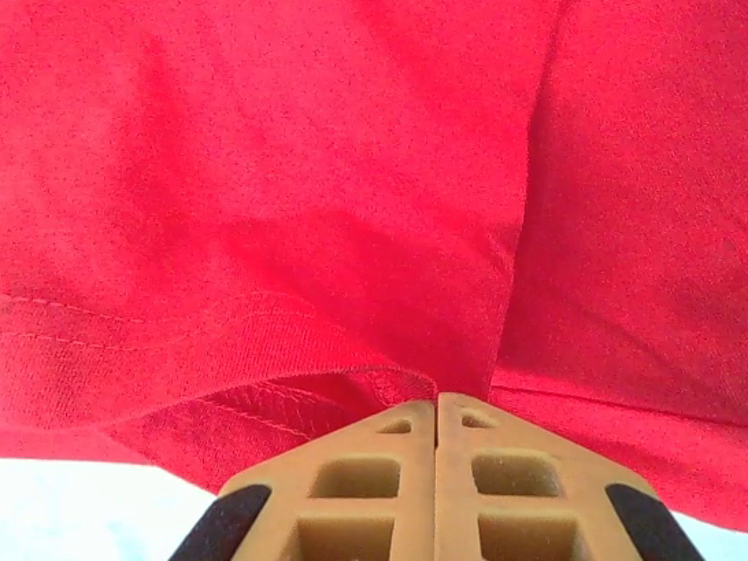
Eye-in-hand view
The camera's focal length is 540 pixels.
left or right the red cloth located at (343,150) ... Left
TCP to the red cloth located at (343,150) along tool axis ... 46 millimeters
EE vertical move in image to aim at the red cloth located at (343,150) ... Up
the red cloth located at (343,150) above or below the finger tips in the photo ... Above
